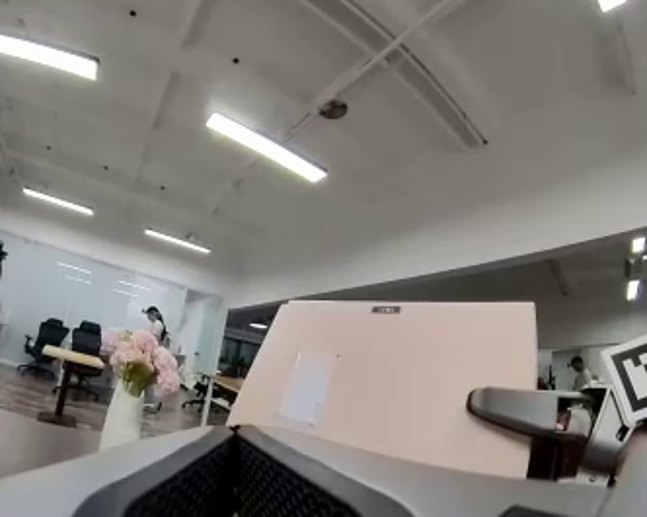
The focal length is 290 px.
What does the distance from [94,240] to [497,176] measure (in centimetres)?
622.1

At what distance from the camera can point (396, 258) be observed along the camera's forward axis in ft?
11.58

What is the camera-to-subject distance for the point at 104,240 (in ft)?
15.06

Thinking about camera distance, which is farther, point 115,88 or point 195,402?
point 195,402

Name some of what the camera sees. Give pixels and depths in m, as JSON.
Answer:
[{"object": "folder", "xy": [400, 381], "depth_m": 0.301}]

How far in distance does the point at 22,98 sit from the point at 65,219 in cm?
251.5

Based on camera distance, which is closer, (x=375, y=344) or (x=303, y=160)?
(x=375, y=344)

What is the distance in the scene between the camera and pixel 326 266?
437.2cm

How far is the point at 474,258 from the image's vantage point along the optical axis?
2842mm

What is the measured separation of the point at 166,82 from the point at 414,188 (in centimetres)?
306.9

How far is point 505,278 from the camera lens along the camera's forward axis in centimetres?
542.2

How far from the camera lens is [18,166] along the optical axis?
3.48 m

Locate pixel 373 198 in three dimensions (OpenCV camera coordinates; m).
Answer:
(0.679, -0.807, 4.075)

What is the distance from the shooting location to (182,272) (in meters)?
5.54

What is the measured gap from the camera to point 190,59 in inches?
96.60

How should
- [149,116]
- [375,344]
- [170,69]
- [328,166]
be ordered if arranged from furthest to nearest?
[328,166], [149,116], [170,69], [375,344]

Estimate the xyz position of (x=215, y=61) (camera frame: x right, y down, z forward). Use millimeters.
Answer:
(-955, -2000, 2521)

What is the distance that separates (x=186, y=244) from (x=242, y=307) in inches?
69.50
